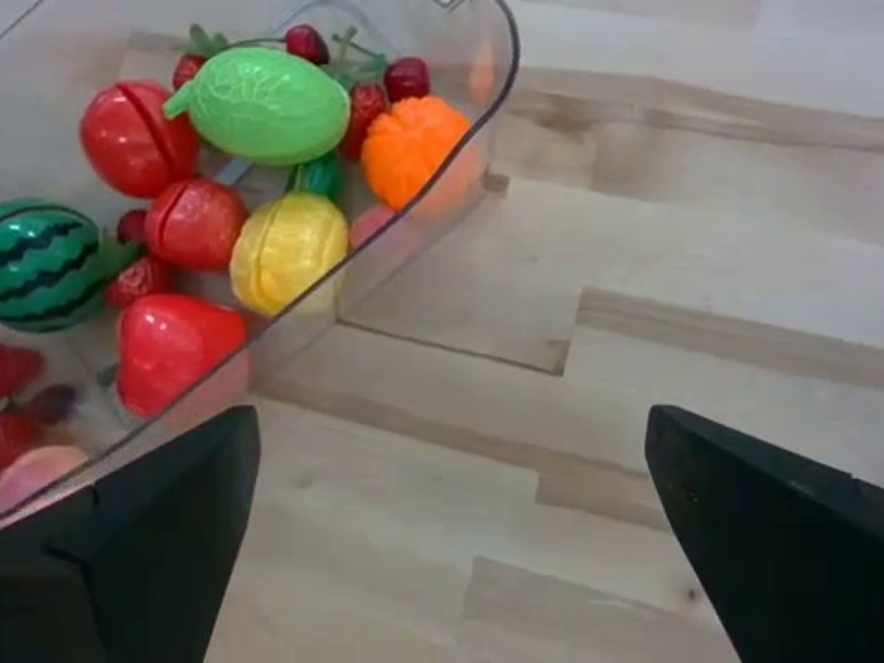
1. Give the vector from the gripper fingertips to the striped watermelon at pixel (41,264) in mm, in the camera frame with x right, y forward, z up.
-174, 153, 47
